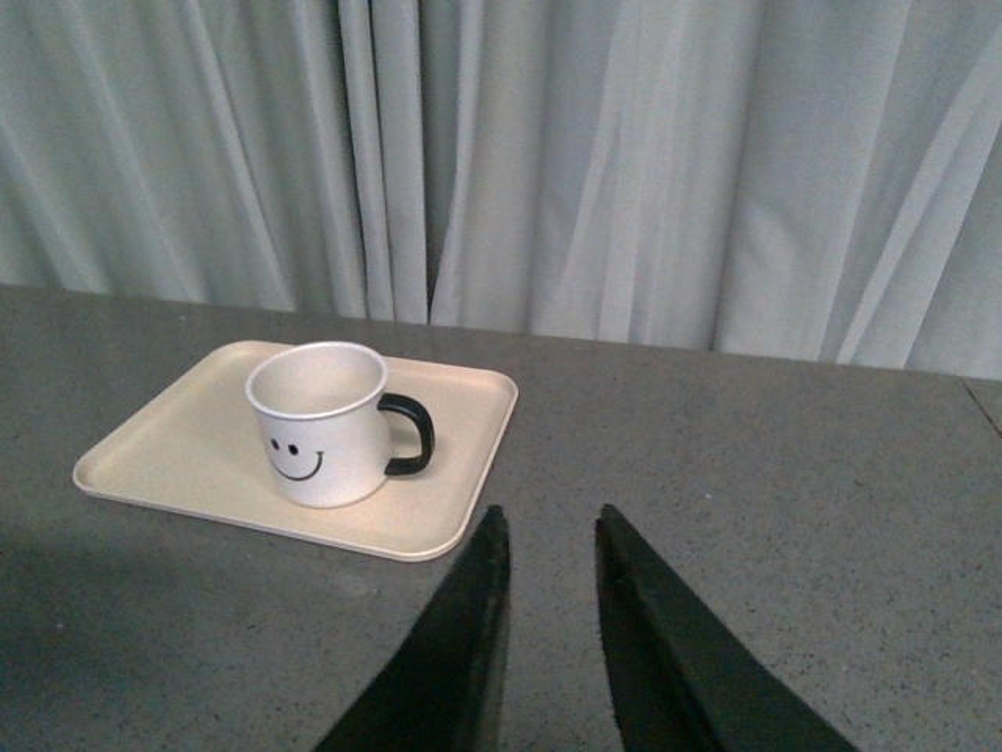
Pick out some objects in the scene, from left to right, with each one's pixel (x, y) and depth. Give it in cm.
- beige tray: [196, 450], 50.2 cm
- white smiley mug: [318, 406], 46.9 cm
- white curtain: [799, 179], 51.2 cm

